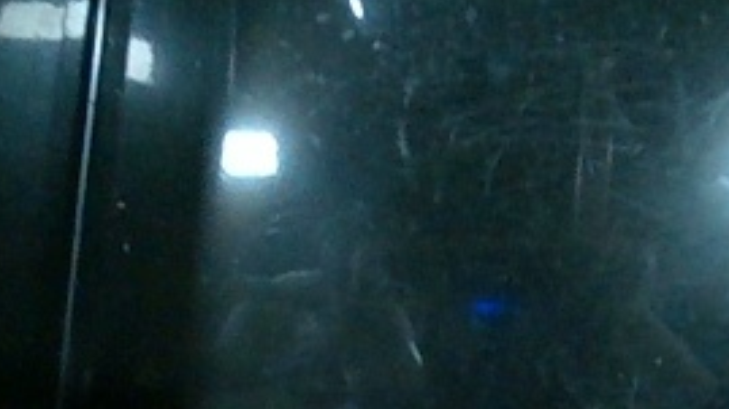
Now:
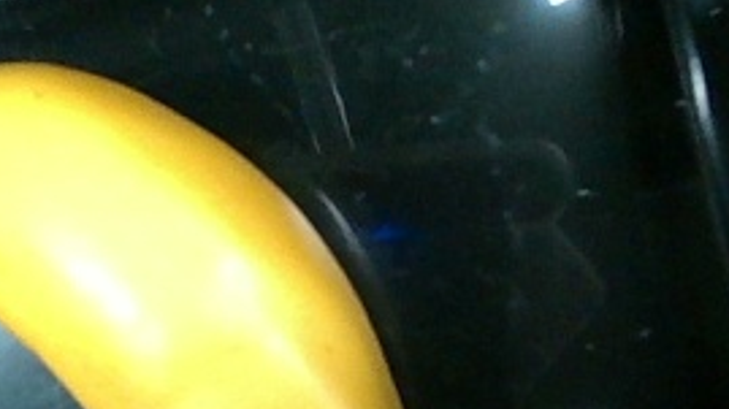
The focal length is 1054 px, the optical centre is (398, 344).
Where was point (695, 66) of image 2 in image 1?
out of view
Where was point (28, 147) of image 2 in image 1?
out of view
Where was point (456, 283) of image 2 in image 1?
out of view
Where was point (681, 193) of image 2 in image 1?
out of view
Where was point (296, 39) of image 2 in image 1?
out of view
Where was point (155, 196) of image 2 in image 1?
out of view
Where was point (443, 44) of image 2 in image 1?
out of view
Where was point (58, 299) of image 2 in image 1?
out of view
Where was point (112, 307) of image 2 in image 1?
out of view
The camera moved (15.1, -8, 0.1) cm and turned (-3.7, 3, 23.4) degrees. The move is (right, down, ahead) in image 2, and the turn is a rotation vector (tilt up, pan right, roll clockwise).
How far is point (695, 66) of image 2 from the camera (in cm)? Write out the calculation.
Match in image 1: out of view, so can't triangulate
Estimated depth ≈ 16.4 cm
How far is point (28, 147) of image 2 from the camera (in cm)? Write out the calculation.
Match in image 1: out of view, so can't triangulate
Estimated depth ≈ 12.8 cm
